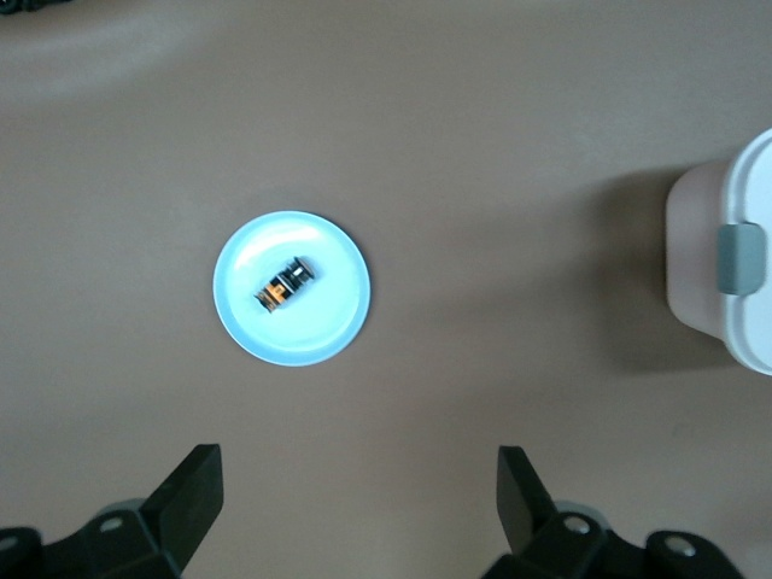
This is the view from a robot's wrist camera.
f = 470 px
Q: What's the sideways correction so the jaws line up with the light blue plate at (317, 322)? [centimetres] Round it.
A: left by 8
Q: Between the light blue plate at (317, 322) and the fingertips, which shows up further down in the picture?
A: the fingertips
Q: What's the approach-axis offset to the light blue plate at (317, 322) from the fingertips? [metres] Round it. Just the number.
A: 0.41
